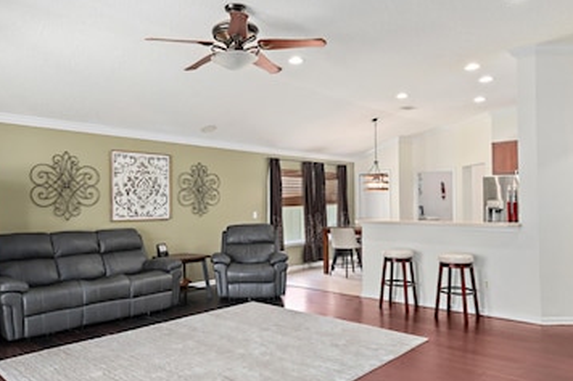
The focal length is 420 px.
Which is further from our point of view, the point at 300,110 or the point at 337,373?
the point at 300,110

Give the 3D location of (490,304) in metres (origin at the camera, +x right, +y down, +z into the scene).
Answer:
(2.33, 1.35, 5.08)

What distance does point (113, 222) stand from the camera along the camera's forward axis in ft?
19.5

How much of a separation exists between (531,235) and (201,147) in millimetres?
4911

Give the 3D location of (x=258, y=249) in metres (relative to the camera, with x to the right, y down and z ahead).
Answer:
(-0.47, 0.93, 6.37)

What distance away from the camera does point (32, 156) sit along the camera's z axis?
16.9 ft

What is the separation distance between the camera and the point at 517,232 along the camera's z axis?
16.3ft

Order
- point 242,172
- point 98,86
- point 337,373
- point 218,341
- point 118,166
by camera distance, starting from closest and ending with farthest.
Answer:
1. point 337,373
2. point 218,341
3. point 98,86
4. point 118,166
5. point 242,172

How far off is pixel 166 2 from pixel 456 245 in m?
4.23

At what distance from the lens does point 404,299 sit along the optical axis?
558 centimetres

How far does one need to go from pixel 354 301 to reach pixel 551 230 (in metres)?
2.41

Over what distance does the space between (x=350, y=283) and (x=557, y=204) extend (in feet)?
10.9

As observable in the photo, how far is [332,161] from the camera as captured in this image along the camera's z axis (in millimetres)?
9943

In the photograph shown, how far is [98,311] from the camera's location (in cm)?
449

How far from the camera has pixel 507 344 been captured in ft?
13.1

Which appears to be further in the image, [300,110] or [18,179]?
[300,110]

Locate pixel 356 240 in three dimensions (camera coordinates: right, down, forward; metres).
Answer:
(1.29, 0.99, 8.24)

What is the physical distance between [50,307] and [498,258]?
16.4ft

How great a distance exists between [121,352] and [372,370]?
2170 mm

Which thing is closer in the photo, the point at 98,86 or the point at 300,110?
the point at 98,86

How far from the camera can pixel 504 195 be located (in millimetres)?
6965

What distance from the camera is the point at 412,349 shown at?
3807mm

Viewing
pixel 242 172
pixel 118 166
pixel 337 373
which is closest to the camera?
pixel 337 373
